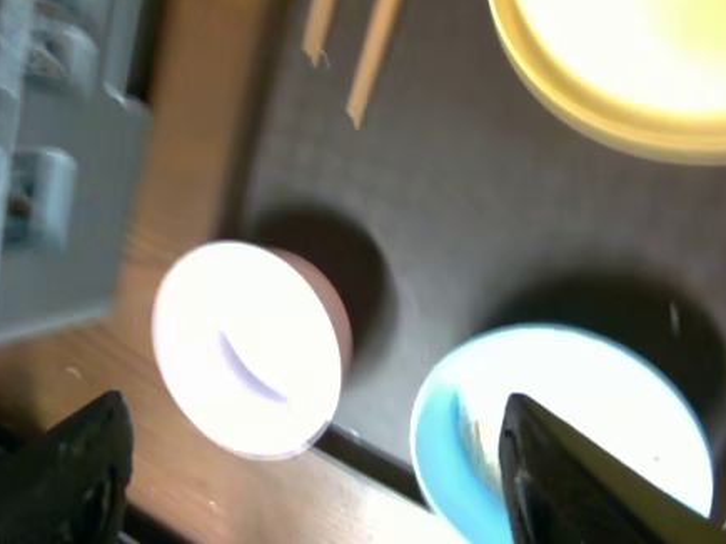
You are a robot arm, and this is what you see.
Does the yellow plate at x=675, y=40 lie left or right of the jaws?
right
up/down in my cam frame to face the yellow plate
up
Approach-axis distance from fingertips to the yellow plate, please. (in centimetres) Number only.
17.7
